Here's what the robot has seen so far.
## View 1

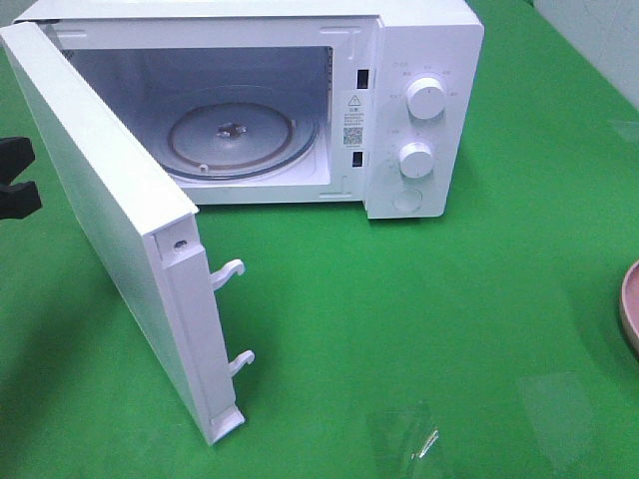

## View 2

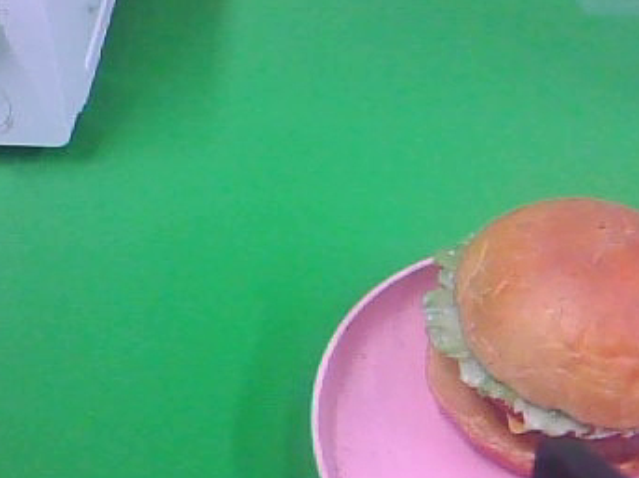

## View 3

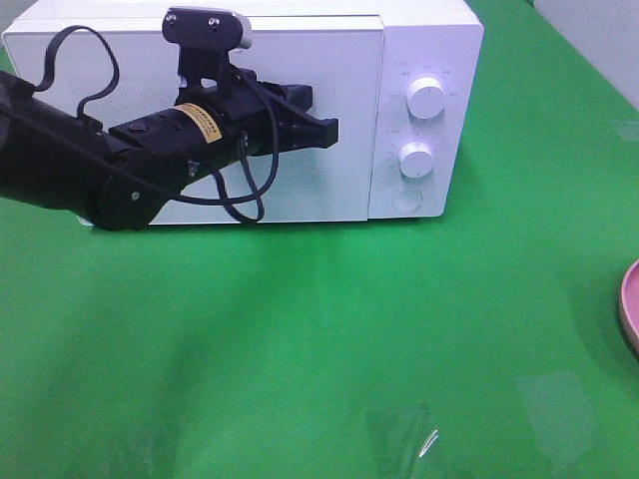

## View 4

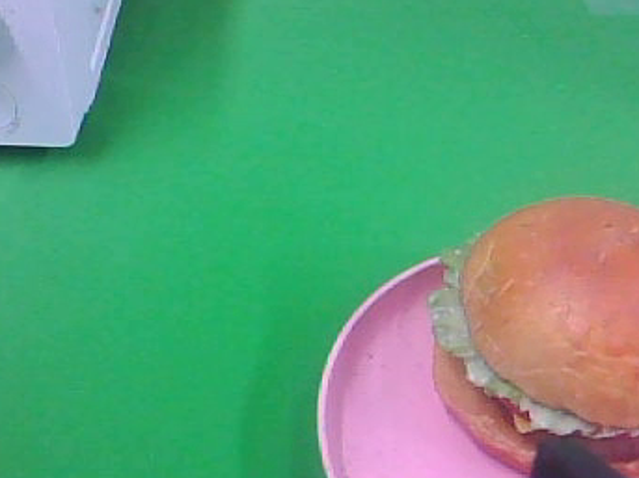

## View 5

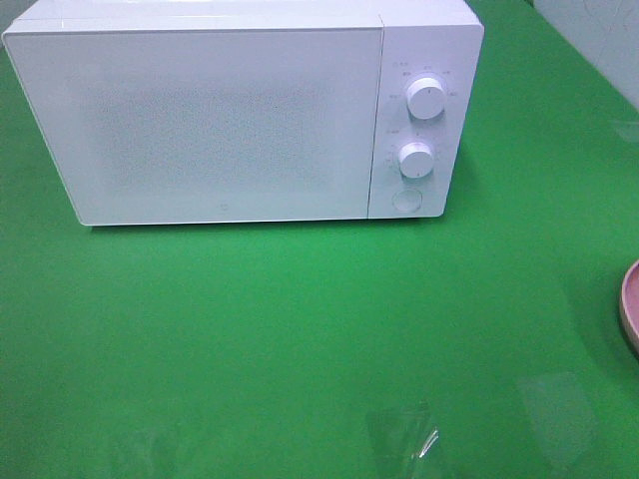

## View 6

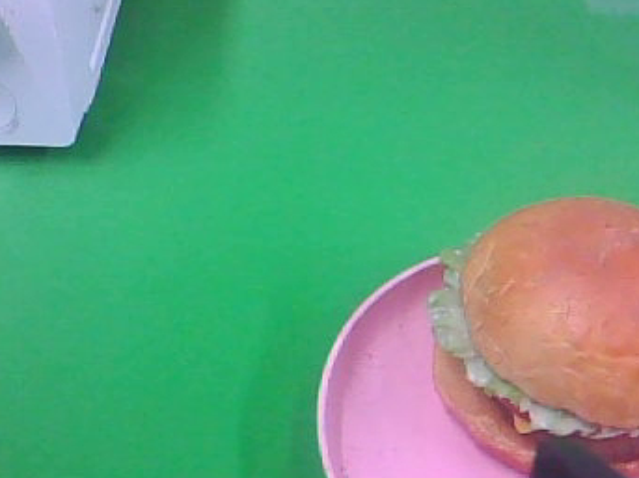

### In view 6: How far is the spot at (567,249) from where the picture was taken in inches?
14.2 inches

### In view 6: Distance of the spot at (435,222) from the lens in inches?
19.6 inches

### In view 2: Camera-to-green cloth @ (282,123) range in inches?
21.7 inches

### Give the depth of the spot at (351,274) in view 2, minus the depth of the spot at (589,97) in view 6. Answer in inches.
-4.5 inches

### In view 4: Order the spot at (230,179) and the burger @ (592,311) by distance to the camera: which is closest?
the burger @ (592,311)

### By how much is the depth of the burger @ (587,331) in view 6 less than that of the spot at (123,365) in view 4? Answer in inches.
3.0 inches

